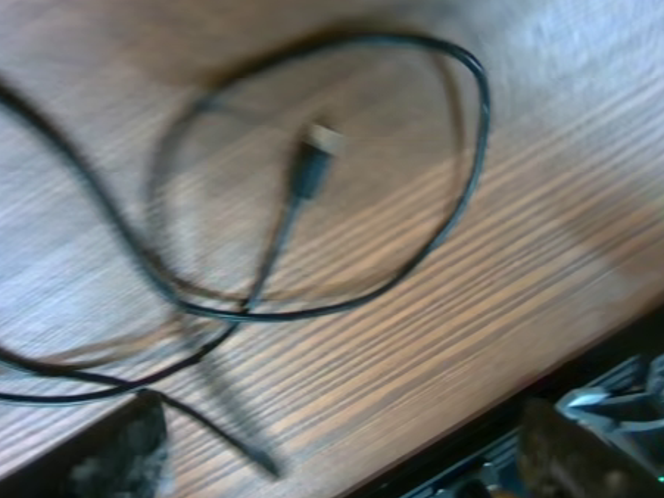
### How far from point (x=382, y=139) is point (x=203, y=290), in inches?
Approx. 3.2 in.

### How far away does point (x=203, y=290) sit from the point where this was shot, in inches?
Approx. 6.6 in.

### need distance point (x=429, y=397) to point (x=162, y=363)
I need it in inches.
Approx. 6.4 in.

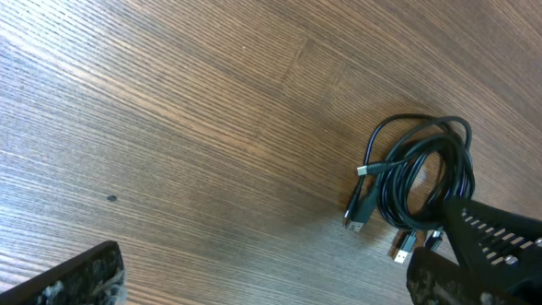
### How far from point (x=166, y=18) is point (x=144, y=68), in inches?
Approx. 1.3 in.

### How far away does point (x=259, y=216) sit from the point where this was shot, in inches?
Approx. 9.3 in.

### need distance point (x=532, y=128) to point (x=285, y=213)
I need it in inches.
Approx. 10.6 in.

